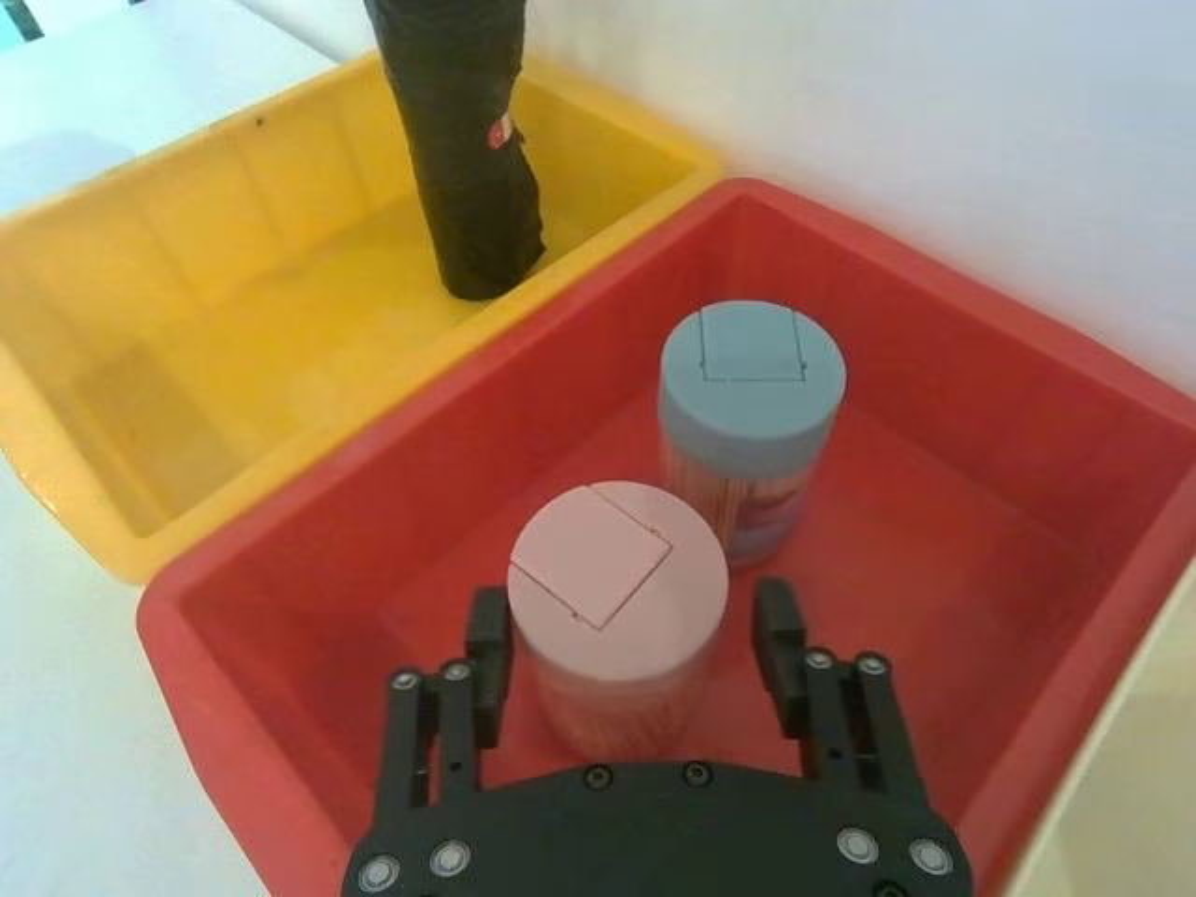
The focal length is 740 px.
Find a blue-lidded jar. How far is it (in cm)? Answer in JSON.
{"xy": [754, 378], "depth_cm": 19.7}
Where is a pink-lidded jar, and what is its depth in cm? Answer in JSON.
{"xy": [617, 578], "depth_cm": 16.5}
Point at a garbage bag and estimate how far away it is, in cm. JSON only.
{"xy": [451, 51], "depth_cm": 24.0}
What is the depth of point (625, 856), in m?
0.099
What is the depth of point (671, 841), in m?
0.101
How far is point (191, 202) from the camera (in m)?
0.307
